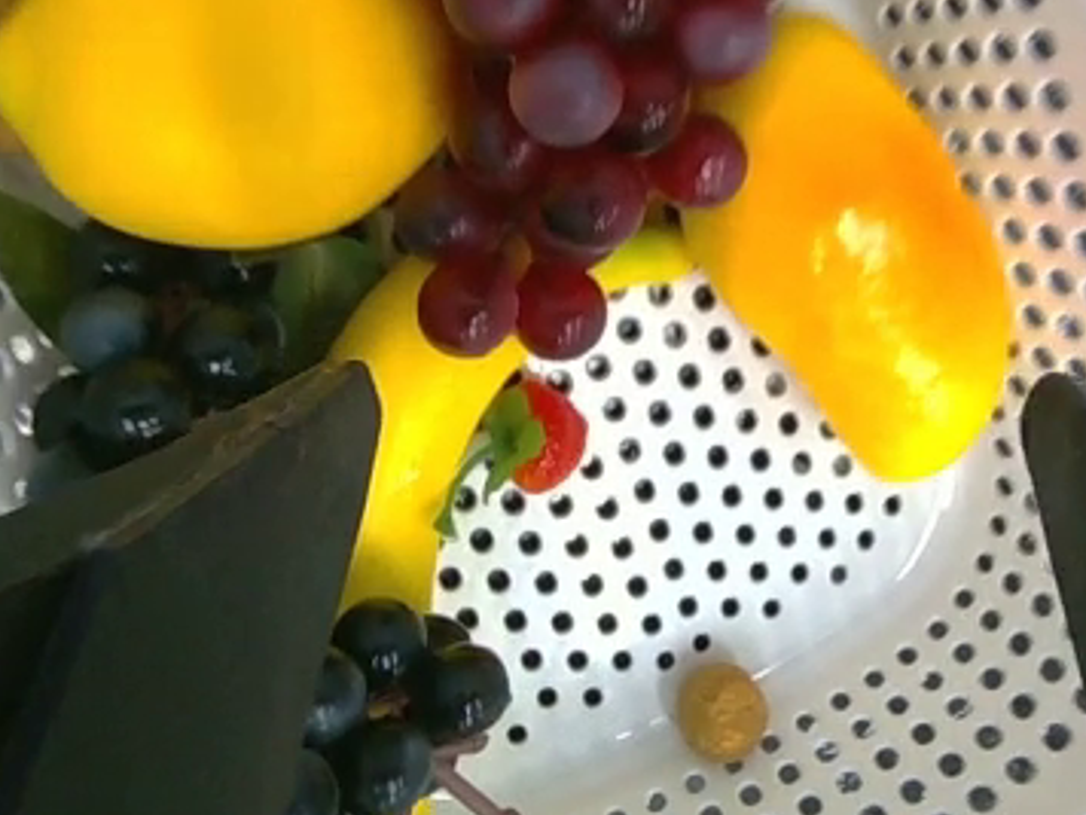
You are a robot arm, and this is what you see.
If the red strawberry seen at (550, 438) tows the orange-yellow fruit seen at (864, 260) behind it, which way is the pair heading in the image, right or left?
=> Left
If the two objects switched spots, which would shift left in the camera's view, the orange-yellow fruit seen at (864, 260) or the banana?
=> The orange-yellow fruit
